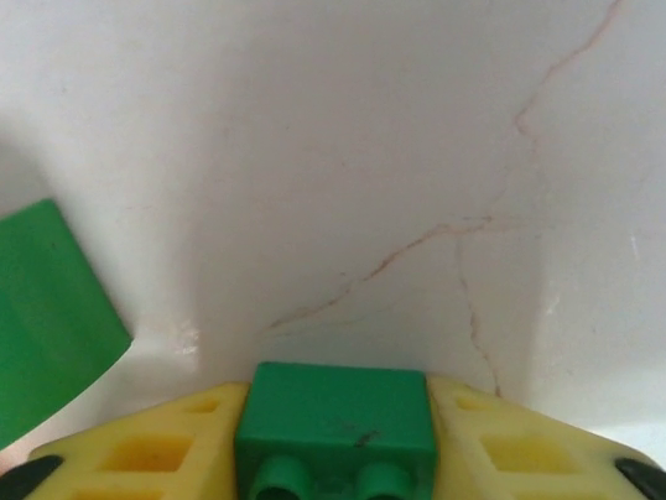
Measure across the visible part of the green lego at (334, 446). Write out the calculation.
True size ≈ 3.0 cm
Edges: (235, 446), (435, 446)
Size in the image = 435 - 235 = 200 px
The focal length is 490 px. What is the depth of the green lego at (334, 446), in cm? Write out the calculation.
Distance = focal length × true size / size in the image = 490 × 3.0 / 200 = 7.3 cm
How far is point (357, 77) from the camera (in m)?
0.071
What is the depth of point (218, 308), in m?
0.088
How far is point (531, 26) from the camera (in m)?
0.066
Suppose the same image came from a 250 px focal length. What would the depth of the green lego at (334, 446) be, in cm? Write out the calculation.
Distance = focal length × true size / size in the image = 250 × 3.0 / 200 = 3.8 cm
